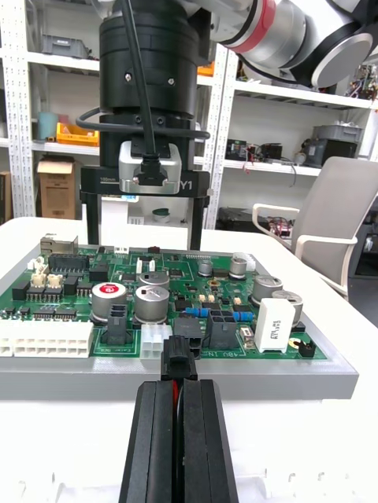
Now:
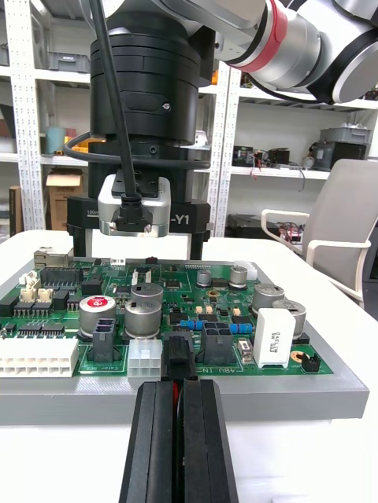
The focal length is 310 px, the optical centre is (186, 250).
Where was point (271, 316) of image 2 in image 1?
[273, 305]
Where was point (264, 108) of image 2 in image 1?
[259, 102]
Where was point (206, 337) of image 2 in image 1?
[212, 324]
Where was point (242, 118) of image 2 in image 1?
[236, 111]
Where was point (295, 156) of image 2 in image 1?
[288, 151]
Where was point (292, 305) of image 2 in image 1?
[290, 295]
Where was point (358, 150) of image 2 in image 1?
[349, 148]
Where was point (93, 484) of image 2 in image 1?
[105, 456]
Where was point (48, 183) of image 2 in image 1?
[39, 170]
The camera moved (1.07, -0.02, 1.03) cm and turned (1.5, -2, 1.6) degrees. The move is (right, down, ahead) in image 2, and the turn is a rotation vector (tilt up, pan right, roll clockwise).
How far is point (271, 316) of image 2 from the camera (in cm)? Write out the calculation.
Same point in image 1: (273, 305)
Lens distortion: small
Without the rotation = (273, 305) rotated by (-1.5, 2, -1.6) degrees = (287, 311)
Shift in x = 287 - 271 = 16 px
Pixels from centre = 287 - 186 = 101 px
Depth = (focal length · move right - pixels from centre · move ahead) / shift = (310 · 1.07 - 101 · 1.03) / 16 = (331.7 - 104.03) / 16 = 227.67 / 16 = 14.2 cm
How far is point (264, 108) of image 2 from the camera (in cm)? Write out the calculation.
Same point in image 1: (259, 102)
Lens distortion: small
Without the rotation = (259, 102) rotated by (-1.5, 2, -1.6) degrees = (266, 109)
Shift in x = 266 - 264 = 2 px, too small to triangulate
Depth ≈ 256.3 cm
